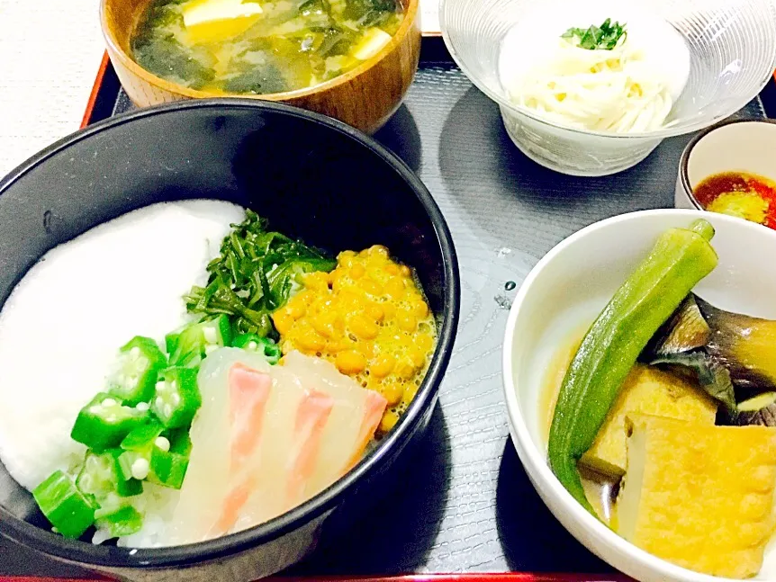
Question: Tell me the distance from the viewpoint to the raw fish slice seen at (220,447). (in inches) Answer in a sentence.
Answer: The raw fish slice seen at (220,447) lies at roughly 10.9 in from the camera.

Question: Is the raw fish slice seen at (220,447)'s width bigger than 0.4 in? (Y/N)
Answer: Y

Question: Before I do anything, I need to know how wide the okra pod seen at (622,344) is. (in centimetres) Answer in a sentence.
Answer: A grasp on the okra pod seen at (622,344) requires a jaw opening of about 1.9 cm.

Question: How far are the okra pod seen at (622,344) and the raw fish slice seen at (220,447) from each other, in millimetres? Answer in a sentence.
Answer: The distance of the okra pod seen at (622,344) from the raw fish slice seen at (220,447) is about 137 mm.

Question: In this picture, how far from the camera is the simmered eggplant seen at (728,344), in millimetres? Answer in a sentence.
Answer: Relative to the camera, the simmered eggplant seen at (728,344) sits at a depth of 311 mm.

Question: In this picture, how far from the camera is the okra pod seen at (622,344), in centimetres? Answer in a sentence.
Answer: Along the camera's viewing axis, the okra pod seen at (622,344) is 31.3 cm out.

